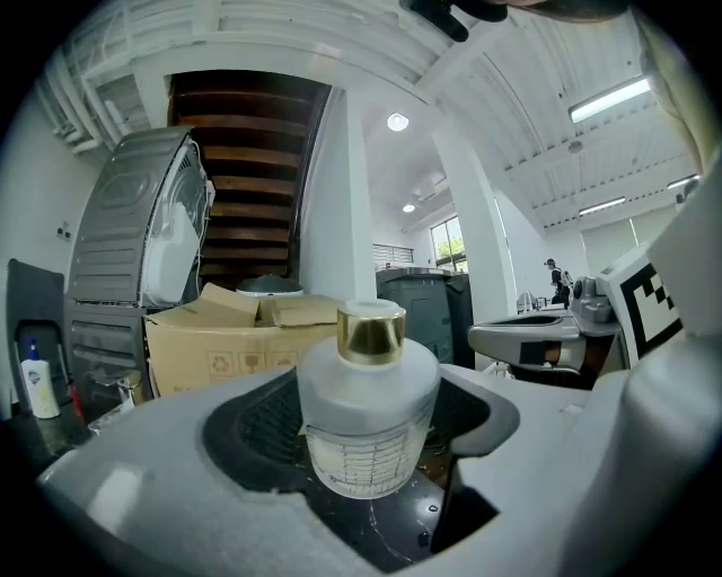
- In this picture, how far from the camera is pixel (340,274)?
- approximately 0.79 metres
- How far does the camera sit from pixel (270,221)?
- approximately 1.61 metres
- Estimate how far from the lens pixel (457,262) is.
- approximately 5.66 metres
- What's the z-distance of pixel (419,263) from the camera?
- approximately 6.70 metres
